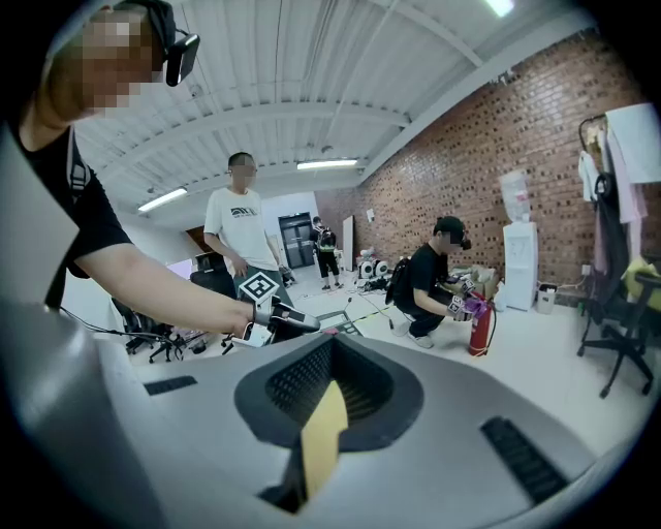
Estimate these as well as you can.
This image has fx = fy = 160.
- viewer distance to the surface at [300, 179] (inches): 138.9
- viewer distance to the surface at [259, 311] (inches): 10.6
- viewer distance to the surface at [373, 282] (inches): 114.8
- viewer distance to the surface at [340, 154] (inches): 121.4
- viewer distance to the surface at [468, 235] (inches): 65.9
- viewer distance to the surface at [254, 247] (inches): 42.8
